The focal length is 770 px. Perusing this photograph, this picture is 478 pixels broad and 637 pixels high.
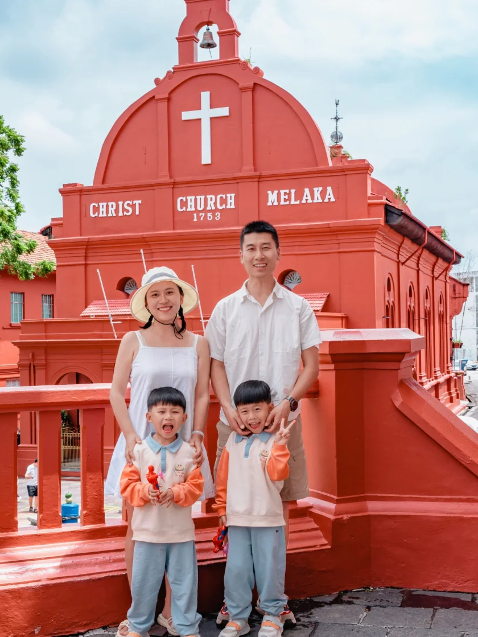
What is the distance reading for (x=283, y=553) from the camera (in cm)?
365

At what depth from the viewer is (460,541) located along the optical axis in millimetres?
4128

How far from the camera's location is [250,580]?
3674 millimetres

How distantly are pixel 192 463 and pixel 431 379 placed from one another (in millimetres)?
24173

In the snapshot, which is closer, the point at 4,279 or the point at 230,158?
the point at 230,158

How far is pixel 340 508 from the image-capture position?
4.22m

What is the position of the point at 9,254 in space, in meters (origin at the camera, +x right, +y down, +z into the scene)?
(-5.54, -1.56, 18.35)

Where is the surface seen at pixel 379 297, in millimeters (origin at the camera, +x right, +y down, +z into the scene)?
(3680, -555, 20120)

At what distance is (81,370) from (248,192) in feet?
21.5

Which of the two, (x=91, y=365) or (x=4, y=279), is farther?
(x=4, y=279)

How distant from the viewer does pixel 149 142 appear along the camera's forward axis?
21.8 meters

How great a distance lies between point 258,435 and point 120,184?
62.9 feet

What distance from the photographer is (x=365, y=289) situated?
19680 mm

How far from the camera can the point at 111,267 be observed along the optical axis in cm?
2190

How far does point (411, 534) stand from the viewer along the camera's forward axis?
13.8 ft

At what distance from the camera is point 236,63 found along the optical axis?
21.2 meters

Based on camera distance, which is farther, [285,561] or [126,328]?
[126,328]

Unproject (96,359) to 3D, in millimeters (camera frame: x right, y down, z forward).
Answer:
(-3589, 1030, 19207)

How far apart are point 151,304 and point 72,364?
16376mm

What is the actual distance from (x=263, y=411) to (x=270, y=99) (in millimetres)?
18484

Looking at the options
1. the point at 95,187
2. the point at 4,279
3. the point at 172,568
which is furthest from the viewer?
the point at 4,279

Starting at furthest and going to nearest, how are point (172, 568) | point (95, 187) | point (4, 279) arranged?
1. point (4, 279)
2. point (95, 187)
3. point (172, 568)

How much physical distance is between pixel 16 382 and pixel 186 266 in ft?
43.4
